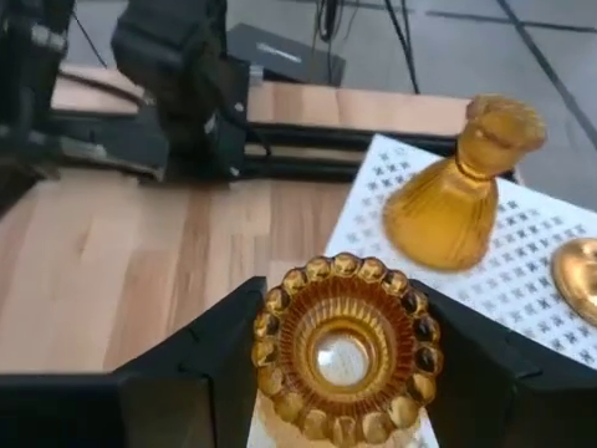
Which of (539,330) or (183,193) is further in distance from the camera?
(183,193)

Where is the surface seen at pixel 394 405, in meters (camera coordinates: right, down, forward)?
(0.019, 0.035, 0.078)

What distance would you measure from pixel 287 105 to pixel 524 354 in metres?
0.505

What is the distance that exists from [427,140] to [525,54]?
8.487ft

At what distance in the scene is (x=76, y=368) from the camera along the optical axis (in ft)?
1.030

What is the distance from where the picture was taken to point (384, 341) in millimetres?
84

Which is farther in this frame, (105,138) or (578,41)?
(578,41)

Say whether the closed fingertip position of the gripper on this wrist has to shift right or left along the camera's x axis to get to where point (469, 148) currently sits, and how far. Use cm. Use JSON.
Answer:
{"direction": "right", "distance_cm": 7.7}

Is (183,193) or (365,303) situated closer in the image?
(365,303)

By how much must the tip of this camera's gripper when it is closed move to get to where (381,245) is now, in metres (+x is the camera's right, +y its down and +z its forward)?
(0.041, -0.006, 0.141)

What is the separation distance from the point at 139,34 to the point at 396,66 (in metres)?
2.173

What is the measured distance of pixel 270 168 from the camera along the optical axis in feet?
1.472

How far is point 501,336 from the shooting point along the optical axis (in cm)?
7.1

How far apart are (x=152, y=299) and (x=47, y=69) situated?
216 mm

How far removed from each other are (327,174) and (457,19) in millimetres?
2788

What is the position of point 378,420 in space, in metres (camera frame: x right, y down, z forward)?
(0.015, 0.037, 0.076)

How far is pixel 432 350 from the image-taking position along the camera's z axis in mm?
80

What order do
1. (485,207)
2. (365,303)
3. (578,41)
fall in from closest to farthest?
1. (365,303)
2. (485,207)
3. (578,41)

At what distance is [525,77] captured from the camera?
2.370m

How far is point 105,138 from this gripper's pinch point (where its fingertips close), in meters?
0.150

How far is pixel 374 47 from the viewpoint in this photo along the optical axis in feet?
7.653

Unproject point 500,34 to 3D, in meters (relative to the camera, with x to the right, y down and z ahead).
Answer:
(1.333, -1.251, 2.650)

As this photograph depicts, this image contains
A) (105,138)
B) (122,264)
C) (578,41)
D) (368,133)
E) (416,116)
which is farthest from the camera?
(578,41)

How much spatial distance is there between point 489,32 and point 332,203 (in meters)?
2.785

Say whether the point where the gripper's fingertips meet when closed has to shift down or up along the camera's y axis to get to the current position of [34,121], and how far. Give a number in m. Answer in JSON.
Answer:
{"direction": "up", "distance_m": 0.067}

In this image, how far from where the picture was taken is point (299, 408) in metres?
0.078

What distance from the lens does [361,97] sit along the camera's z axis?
22.20 inches
